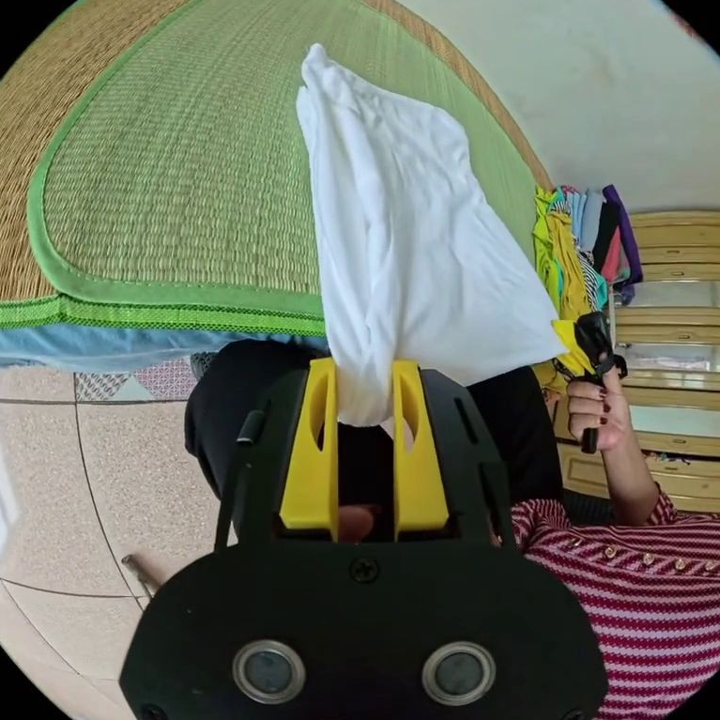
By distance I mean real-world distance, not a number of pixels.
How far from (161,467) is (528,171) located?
5.213 ft

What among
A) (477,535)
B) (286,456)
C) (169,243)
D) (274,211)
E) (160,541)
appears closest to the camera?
(477,535)

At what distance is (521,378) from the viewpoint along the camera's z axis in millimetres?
468

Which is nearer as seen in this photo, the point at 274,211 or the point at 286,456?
the point at 286,456

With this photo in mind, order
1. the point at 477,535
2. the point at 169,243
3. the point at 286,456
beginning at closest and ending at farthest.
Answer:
the point at 477,535
the point at 286,456
the point at 169,243

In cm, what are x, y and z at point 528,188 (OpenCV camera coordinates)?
(59.0, -61.4, 69.9)

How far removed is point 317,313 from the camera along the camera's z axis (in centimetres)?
20.1

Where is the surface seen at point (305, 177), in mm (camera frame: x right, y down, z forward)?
(-49, -163, 202)

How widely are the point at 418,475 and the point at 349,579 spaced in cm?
3.6

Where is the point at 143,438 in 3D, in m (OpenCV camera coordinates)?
(-0.605, 0.210, 0.562)

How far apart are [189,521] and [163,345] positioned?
78.6 cm

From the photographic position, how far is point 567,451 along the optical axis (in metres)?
1.354

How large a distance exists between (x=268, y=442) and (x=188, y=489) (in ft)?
2.703

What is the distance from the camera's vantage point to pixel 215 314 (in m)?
0.157

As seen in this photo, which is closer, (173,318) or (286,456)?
(286,456)

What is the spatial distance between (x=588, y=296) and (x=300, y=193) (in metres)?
1.031

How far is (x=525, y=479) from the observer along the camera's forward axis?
37.8 centimetres

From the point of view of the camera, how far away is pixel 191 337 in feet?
0.574

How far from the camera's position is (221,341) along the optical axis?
194 mm

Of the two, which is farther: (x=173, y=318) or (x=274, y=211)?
(x=274, y=211)

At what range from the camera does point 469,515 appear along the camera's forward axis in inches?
2.30

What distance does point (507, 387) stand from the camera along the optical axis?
452mm

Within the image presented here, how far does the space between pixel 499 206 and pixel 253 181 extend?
1.817 ft
